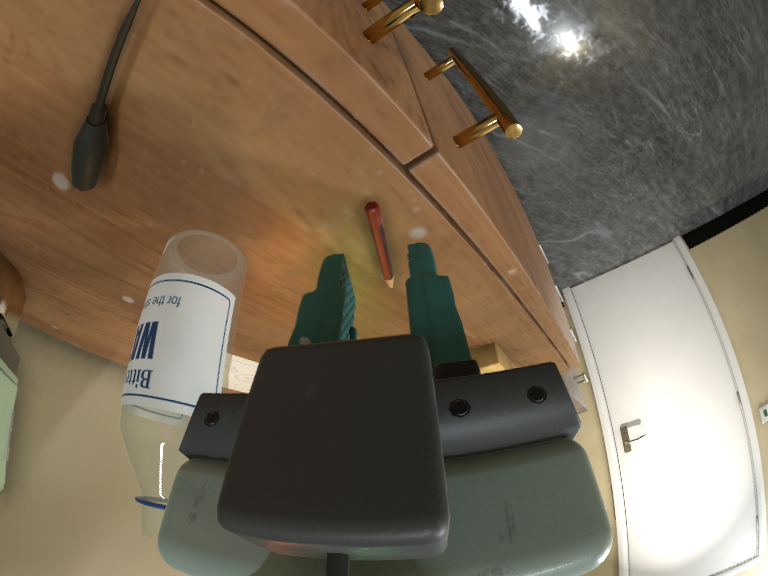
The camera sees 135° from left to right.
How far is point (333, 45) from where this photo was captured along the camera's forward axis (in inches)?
3.70

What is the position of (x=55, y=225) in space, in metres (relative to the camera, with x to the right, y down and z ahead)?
(-0.223, -0.042, 0.137)

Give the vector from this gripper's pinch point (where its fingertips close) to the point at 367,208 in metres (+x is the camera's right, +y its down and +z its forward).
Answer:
(-0.006, -0.032, 0.000)

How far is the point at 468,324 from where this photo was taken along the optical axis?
11.48 inches

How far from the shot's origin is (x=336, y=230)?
177mm

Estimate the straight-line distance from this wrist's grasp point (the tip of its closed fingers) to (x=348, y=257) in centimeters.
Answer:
4.6

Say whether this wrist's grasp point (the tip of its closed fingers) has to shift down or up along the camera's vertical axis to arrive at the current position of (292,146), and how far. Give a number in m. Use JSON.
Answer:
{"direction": "up", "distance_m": 0.054}

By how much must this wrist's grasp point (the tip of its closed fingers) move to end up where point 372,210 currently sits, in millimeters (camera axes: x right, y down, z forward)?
(-4, -31, -1)

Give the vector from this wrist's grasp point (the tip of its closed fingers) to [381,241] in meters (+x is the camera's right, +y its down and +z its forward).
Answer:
(0.000, -0.018, 0.019)

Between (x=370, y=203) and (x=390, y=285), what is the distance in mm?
72

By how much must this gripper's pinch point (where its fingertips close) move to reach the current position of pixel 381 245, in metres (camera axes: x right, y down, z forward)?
(0.000, -0.016, 0.022)

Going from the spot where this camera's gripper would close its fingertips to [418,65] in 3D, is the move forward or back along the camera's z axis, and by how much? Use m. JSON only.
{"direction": "forward", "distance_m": 0.121}

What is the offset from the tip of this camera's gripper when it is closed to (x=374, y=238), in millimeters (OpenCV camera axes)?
(-3, -19, 17)

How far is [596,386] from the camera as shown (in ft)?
4.95

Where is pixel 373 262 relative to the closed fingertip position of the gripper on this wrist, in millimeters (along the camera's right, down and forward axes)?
(-5, -9, 46)

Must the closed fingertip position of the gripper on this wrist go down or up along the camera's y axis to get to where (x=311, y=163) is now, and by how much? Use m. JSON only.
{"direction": "up", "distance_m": 0.049}

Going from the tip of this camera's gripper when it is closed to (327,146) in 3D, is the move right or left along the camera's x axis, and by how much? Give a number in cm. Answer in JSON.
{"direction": "left", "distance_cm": 2.3}

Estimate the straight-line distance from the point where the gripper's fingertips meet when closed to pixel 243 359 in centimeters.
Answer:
25.3
